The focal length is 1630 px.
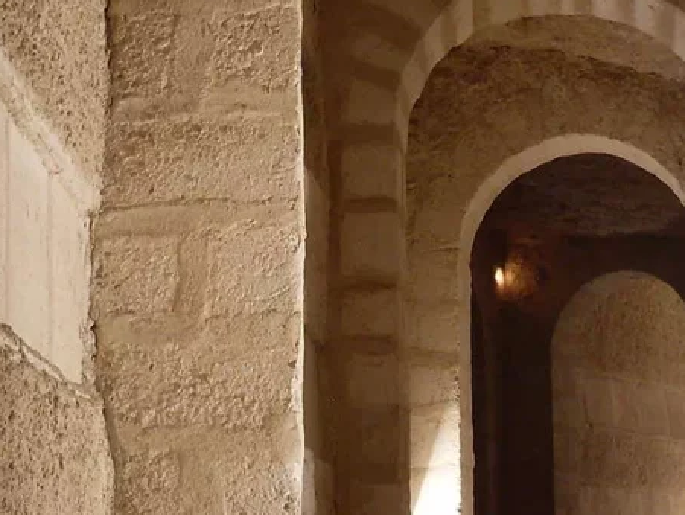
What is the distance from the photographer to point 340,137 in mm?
6379

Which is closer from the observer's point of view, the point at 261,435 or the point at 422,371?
the point at 261,435

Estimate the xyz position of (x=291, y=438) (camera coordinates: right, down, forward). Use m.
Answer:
(-0.12, 0.41, 3.71)

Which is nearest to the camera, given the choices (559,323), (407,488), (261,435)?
(261,435)

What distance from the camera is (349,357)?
20.7 feet

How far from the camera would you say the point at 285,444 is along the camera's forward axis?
3.70 m

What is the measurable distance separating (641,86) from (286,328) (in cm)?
506

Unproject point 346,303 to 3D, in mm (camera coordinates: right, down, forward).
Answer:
(14, 178, 6302)

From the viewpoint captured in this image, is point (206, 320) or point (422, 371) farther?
point (422, 371)

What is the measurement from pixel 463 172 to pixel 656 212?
15.5ft

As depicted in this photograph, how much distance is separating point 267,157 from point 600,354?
9.91m

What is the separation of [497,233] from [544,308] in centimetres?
71

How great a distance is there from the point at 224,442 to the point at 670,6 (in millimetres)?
3433

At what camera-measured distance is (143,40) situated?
12.8ft

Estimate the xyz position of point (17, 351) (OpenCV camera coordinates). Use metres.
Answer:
(-0.59, 0.17, 2.93)

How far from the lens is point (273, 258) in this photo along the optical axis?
3775 mm

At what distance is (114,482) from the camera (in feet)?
12.1

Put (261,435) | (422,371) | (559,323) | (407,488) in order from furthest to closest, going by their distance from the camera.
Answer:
1. (559,323)
2. (422,371)
3. (407,488)
4. (261,435)

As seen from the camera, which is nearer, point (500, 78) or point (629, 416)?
point (500, 78)

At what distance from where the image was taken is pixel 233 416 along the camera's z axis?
3.72 m

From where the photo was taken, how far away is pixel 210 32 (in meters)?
3.88

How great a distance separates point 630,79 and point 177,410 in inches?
204

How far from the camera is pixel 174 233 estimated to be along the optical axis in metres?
3.79
